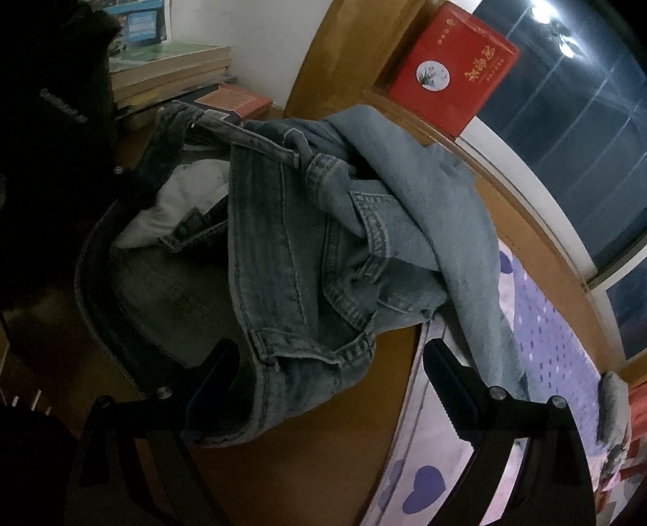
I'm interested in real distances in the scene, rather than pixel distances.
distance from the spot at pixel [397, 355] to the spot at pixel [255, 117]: 318 mm.
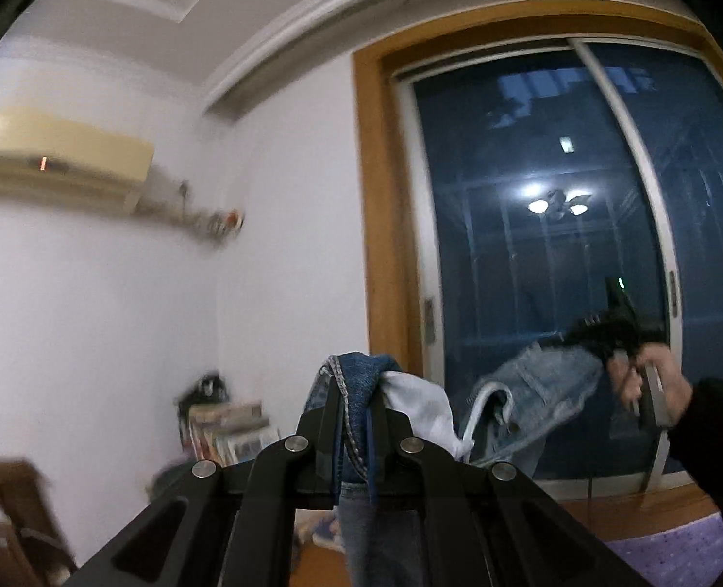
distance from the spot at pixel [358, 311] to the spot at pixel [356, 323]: 30 mm.
